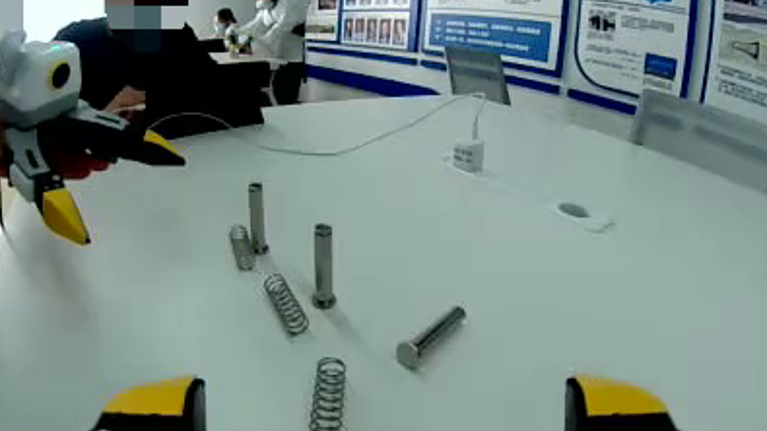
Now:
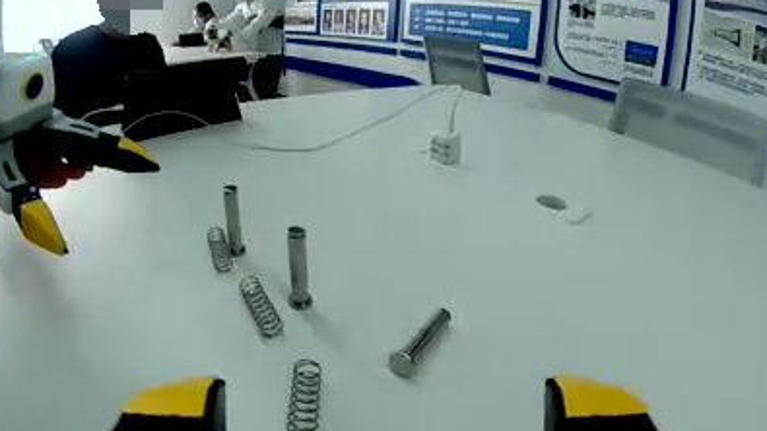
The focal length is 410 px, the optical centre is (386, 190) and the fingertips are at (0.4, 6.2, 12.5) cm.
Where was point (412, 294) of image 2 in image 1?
[430, 292]
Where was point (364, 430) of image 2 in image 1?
[380, 426]
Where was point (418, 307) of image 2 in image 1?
[435, 307]
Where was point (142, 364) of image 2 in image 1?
[162, 358]
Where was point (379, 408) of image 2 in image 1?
[396, 405]
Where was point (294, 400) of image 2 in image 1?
[317, 399]
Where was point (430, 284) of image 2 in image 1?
[448, 283]
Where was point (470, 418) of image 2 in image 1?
[486, 415]
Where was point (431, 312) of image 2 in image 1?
[446, 310]
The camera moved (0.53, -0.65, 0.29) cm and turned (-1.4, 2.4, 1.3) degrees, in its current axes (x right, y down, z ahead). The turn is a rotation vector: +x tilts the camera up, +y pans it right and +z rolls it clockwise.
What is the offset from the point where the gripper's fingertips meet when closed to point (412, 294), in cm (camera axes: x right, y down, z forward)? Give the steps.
Match in image 1: (430, 292)
Lens distortion: too large to triangulate
Estimated depth ≈ 29.0 cm
Right of the camera ≈ 1.9 cm
Down from the camera ≈ 7.5 cm
Offset = (right, down, depth) − fingertips = (1.9, 7.5, 29.0) − (0.4, 6.2, 12.5) = (1.5, 1.3, 16.5) cm
Between the fingers? no
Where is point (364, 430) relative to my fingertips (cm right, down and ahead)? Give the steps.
Match in image 1: (380, 426)
Lens distortion: too large to triangulate
Estimated depth ≈ 18.0 cm
Right of the camera ≈ -1.1 cm
Down from the camera ≈ 12.0 cm
Offset = (right, down, depth) − fingertips = (-1.1, 12.0, 18.0) − (0.4, 6.2, 12.5) = (-1.5, 5.8, 5.5) cm
Between the fingers? no
